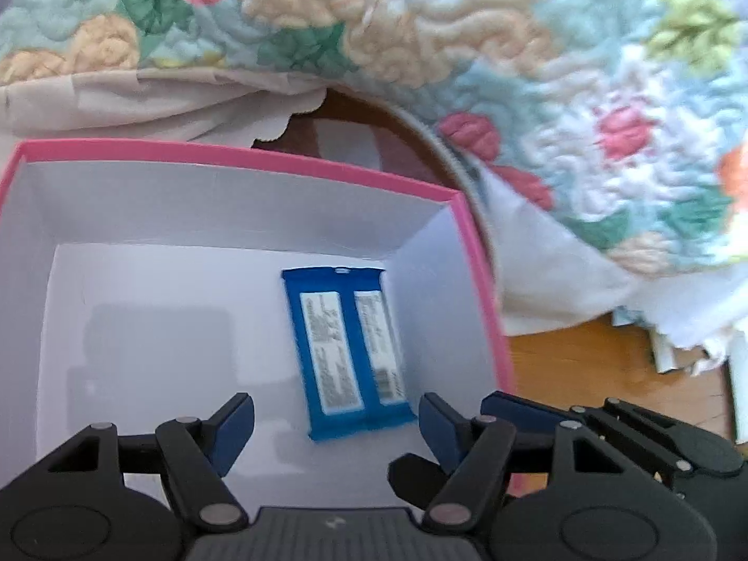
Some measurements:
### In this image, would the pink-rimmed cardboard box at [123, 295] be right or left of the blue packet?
Left

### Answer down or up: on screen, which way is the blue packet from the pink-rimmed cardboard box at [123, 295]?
Down

